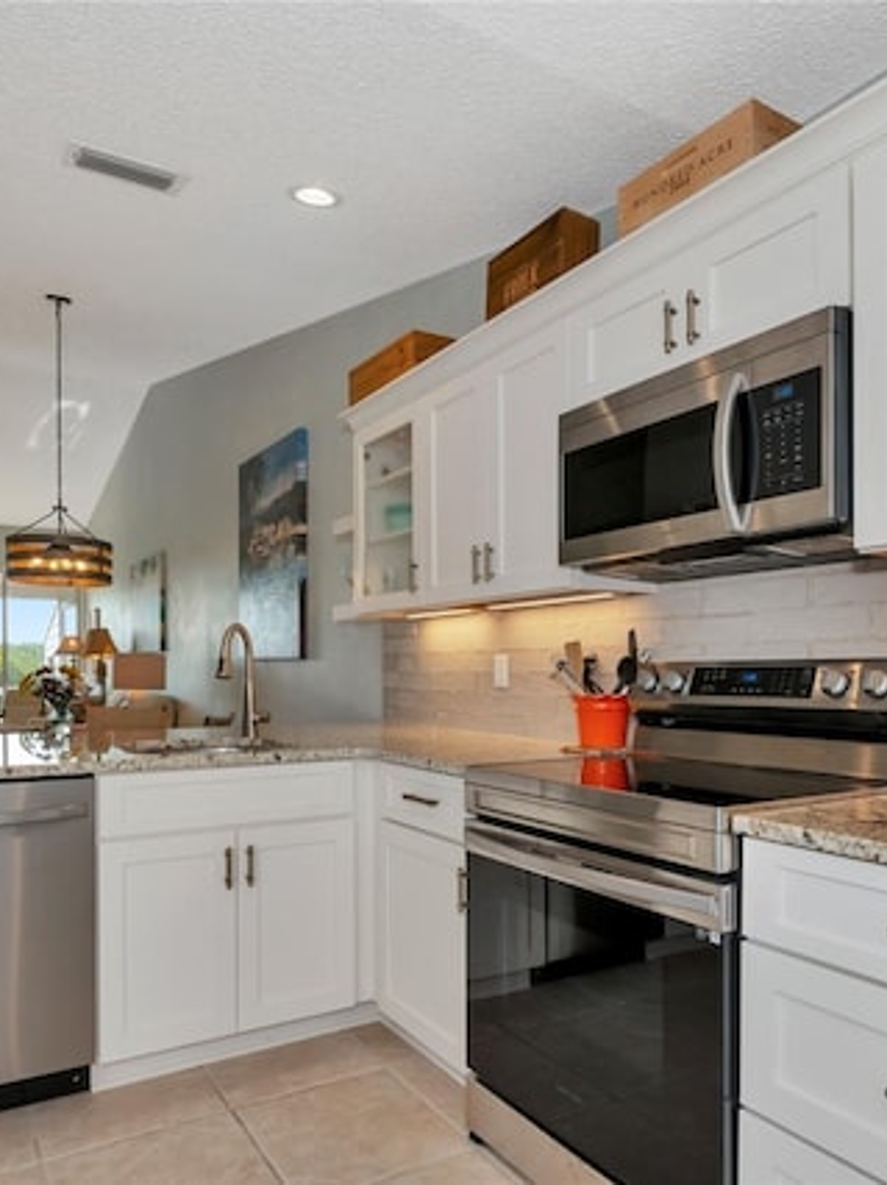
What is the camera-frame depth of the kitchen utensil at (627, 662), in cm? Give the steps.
Edge pixels: (632, 629), (623, 694)
Real span across the view ≈ 18.6 cm
Apparent span = √((632 − 623)² + (694 − 629)²) = 66 px
Focal length ≈ 910 px
Depth = focal length × real span / apparent span = 910 × 18.6 / 66 = 256.5 cm
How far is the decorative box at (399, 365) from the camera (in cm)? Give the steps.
Edge pixels: (346, 401), (449, 336)
Real span across the view ≈ 44.3 cm
Apparent span = √((449 − 346)² + (401 − 336)²) = 122 px
Depth = focal length × real span / apparent span = 910 × 44.3 / 122 = 330.4 cm
